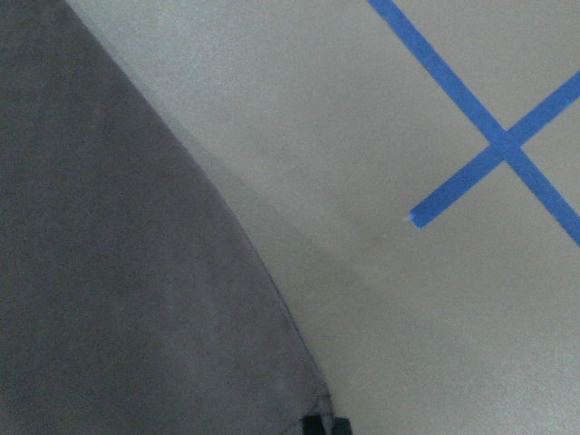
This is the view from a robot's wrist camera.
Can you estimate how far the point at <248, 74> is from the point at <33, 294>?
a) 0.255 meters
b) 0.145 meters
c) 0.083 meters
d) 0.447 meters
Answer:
b) 0.145 meters
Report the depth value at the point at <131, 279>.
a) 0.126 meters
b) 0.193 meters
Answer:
b) 0.193 meters
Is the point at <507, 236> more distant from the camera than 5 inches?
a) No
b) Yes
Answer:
b) Yes
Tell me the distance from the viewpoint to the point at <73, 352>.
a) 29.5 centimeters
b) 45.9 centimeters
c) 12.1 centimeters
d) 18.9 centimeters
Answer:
d) 18.9 centimeters
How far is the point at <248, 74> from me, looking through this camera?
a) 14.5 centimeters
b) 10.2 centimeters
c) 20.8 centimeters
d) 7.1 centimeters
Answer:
c) 20.8 centimeters
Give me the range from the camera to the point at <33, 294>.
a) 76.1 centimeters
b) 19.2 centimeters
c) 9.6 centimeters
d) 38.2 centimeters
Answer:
b) 19.2 centimeters
